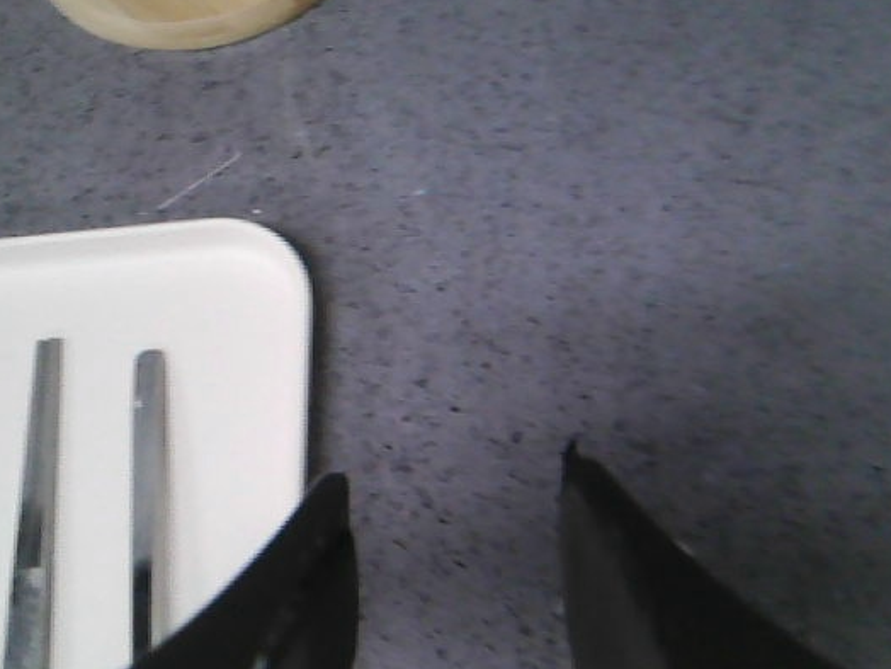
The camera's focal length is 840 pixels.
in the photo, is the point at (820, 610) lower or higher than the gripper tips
lower
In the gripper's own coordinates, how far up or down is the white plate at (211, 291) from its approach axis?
down: 28 millimeters
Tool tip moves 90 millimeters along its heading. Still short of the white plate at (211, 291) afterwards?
yes
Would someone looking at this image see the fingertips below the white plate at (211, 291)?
yes
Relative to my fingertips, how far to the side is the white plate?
left: 83 millimeters
